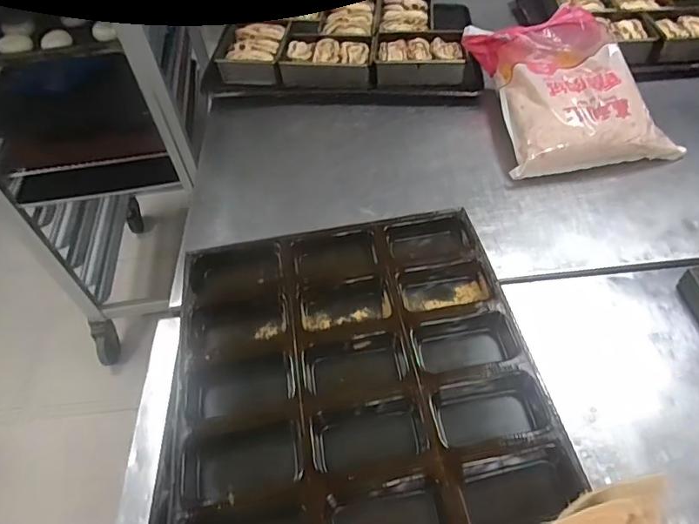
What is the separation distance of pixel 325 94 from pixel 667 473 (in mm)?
855

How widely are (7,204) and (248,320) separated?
2.790ft

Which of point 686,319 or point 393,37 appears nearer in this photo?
point 686,319

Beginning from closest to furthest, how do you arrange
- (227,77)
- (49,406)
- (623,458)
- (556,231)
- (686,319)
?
(623,458) → (686,319) → (556,231) → (227,77) → (49,406)

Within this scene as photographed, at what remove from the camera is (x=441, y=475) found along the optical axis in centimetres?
47.3

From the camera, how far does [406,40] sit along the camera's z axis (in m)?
1.050

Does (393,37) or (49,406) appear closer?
(393,37)

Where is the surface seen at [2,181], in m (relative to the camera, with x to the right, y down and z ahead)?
(-0.774, -0.180, 1.152)

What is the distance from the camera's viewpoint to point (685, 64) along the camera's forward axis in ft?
3.280

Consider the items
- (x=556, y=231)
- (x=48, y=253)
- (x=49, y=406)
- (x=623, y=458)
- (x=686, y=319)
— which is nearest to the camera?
(x=623, y=458)

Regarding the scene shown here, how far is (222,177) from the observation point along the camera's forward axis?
0.896 metres

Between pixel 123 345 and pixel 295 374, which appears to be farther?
pixel 123 345

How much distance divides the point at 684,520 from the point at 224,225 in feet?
2.391

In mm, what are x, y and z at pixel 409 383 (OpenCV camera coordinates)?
(67, 134, 541)

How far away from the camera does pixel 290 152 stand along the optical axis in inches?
36.23

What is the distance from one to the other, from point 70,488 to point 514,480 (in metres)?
1.593

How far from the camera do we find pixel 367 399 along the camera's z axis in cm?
55.5

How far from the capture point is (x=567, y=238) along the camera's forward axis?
747mm

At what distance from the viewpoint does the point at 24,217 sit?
1226 mm

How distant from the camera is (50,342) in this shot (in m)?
1.552

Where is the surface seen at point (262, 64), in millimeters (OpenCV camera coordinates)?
(-177, -407, 1027)

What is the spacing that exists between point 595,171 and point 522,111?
16.7cm

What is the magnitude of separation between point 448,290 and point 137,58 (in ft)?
2.412
